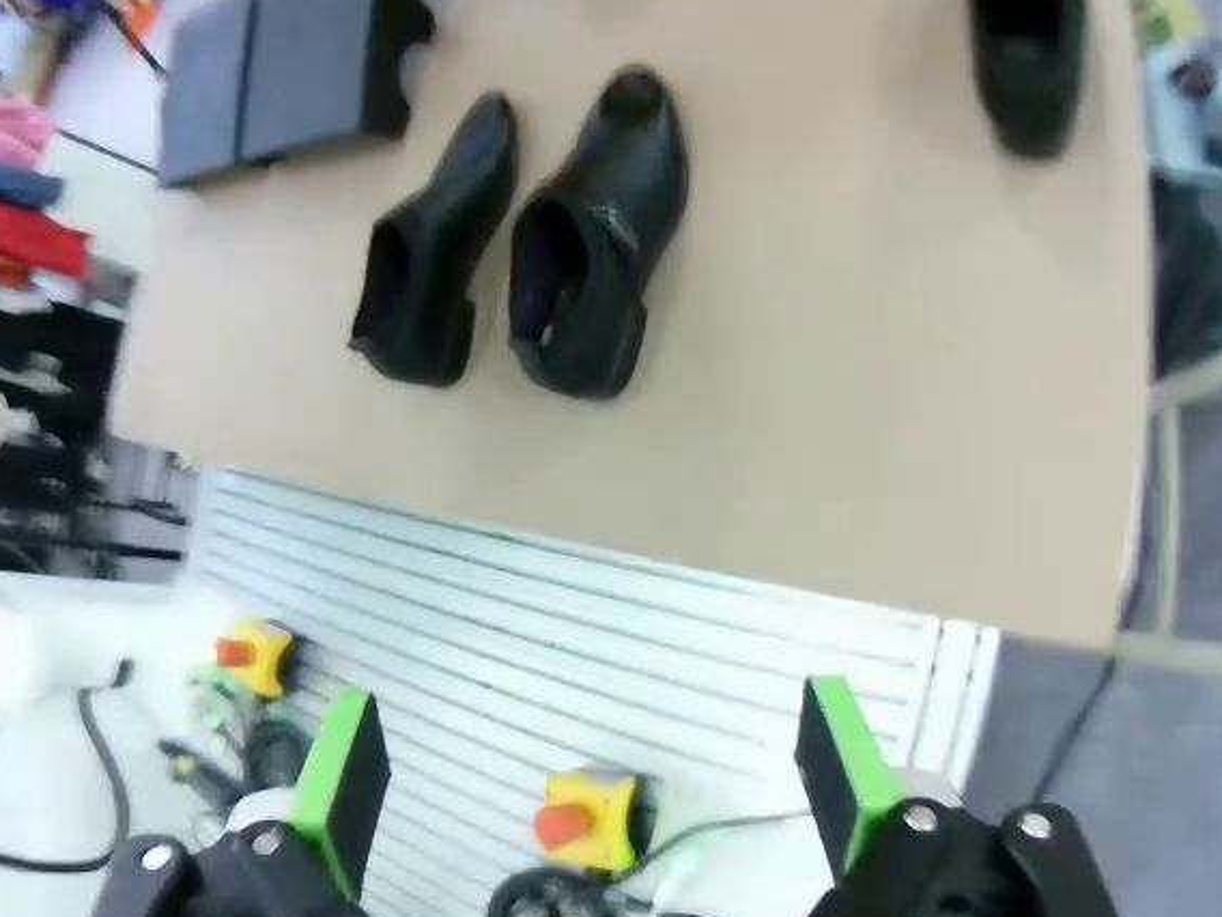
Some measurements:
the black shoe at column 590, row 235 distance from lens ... 49.5 centimeters
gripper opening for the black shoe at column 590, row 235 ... 10.0 centimeters
